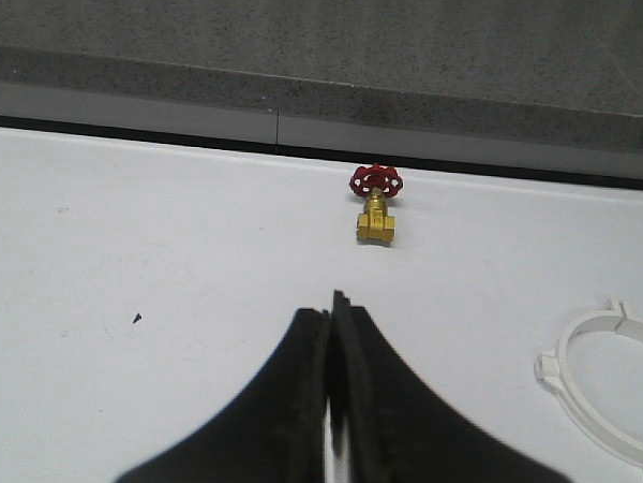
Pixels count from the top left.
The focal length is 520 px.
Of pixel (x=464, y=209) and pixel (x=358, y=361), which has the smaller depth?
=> Pixel (x=358, y=361)
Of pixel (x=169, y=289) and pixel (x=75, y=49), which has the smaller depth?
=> Pixel (x=169, y=289)
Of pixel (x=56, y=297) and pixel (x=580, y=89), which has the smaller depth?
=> Pixel (x=56, y=297)
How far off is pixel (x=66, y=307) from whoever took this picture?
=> 0.416 m
